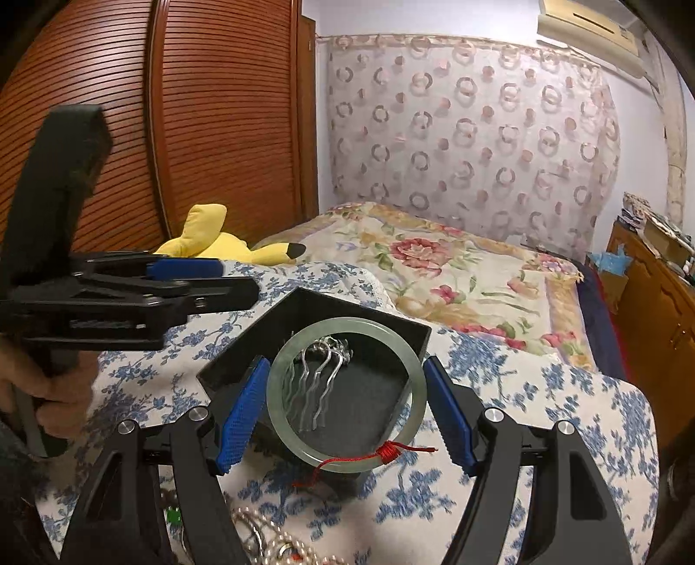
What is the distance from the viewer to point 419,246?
1113 millimetres

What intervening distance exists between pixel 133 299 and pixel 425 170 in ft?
6.733

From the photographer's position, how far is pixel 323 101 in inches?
71.21

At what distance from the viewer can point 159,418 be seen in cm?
18.2

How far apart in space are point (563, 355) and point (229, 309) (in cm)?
79.3

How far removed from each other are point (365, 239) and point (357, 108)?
1367 mm

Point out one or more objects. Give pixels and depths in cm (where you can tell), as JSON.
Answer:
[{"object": "pearl necklace", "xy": [260, 534]}, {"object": "comb", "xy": [316, 370], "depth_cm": 23.1}, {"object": "slatted wooden wardrobe", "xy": [173, 130], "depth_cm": 60.9}, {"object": "box", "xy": [329, 313]}, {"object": "pale green jade bangle", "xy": [282, 360]}]

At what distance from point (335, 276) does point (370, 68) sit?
1862mm

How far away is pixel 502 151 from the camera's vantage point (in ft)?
4.697

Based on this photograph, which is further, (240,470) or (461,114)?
(461,114)

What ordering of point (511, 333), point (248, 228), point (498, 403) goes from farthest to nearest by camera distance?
point (248, 228), point (511, 333), point (498, 403)

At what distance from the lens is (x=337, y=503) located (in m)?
0.138

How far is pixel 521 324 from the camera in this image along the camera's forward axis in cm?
67.1

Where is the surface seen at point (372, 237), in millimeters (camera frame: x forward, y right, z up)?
(1163, 115, 243)

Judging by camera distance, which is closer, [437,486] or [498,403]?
[437,486]

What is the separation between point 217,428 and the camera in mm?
68

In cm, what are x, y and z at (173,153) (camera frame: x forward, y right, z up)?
(64.9, -56.0, 45.3)

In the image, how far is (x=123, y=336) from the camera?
0.078m
